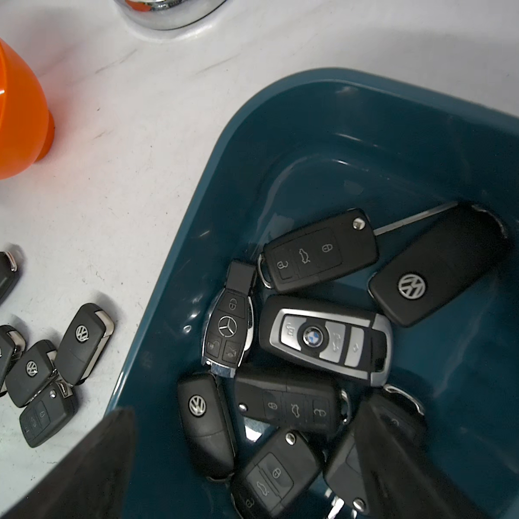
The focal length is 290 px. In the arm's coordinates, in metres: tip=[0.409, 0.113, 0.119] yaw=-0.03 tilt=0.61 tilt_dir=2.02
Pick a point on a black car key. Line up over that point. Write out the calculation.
Black car key: pixel (465, 244)
Spot straight below the gripper: (286, 360)
Offset right in the image ≈ 0.092 m
Offset up in the image ≈ 0.063 m
Image right, in the arm's axes = (cos(yaw), sin(yaw)) = (cos(-0.03), sin(-0.03)) = (1.000, -0.030)
Image up, in the arm's axes = (-sin(yaw), cos(yaw)) = (0.030, 1.000)
Move = offset right * image right + offset up * image up = 0.092 * (1.000, -0.030) + 0.063 * (0.030, 1.000) = (0.094, 0.060) m
Target = tip + move = (0.409, 0.113) + (0.094, 0.060) = (0.503, 0.173) m
Length of the move = sqrt(0.094^2 + 0.060^2) = 0.112 m
Lined up before the move (within 0.02 m)? 0.112 >= 0.02, so no
